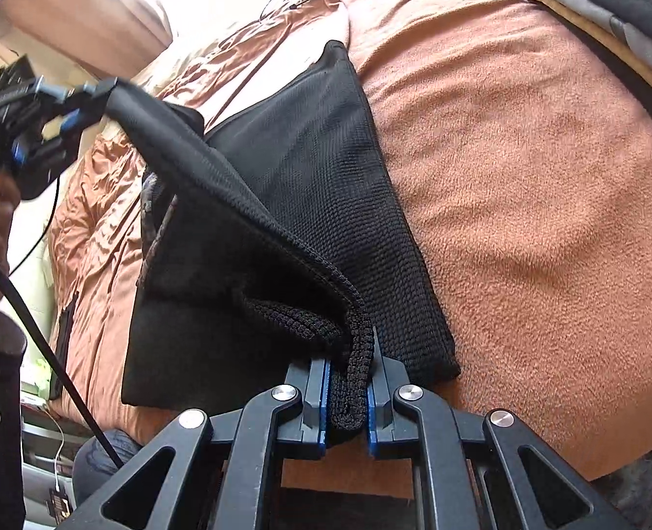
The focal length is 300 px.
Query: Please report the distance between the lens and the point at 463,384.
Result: About 13.4 cm.
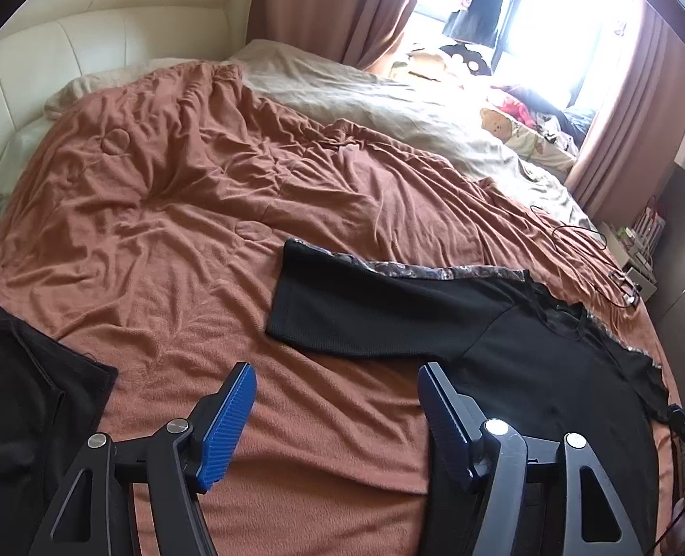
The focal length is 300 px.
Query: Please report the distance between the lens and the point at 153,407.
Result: About 21.0 cm.
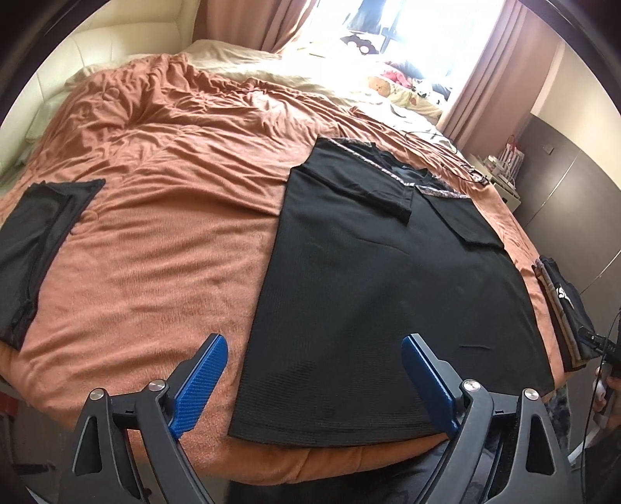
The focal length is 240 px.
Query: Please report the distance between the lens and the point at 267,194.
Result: About 34.5 cm.
